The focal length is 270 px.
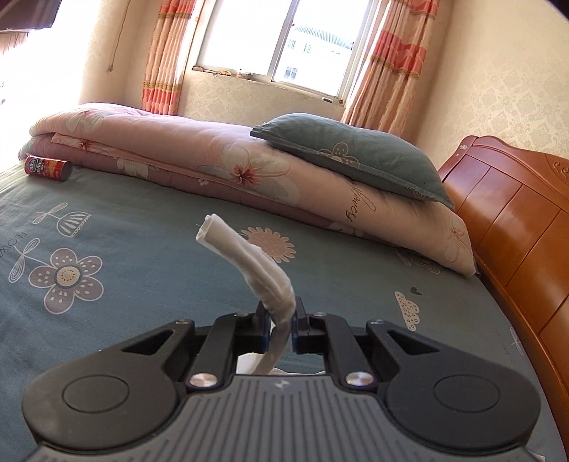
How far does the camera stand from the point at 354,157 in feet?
2.680

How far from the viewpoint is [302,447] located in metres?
0.039

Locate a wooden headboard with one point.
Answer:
[515, 227]

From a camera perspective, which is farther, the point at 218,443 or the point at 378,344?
the point at 378,344

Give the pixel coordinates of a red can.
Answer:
(48,166)

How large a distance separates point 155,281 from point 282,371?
0.921 ft

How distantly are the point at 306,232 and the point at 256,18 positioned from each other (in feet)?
7.275

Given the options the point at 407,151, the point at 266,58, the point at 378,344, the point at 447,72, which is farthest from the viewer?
the point at 266,58

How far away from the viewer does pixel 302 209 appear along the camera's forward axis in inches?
31.78

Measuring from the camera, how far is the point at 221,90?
6.681 feet

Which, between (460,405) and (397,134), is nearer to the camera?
(460,405)

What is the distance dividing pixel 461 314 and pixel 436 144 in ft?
5.304

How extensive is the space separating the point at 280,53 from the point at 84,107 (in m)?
1.797

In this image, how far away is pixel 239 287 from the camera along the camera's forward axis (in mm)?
514

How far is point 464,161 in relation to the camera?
1223 millimetres

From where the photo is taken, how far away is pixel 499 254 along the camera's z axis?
2.684ft

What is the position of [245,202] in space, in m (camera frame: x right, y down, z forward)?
(-0.110, -0.115, 0.798)

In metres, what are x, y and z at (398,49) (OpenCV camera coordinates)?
(0.999, -1.632, 1.672)

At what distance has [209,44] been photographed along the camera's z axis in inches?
74.28

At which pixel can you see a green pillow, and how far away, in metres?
(351, 156), 0.818 metres

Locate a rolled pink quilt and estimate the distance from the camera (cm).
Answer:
(213, 160), 73.0 cm
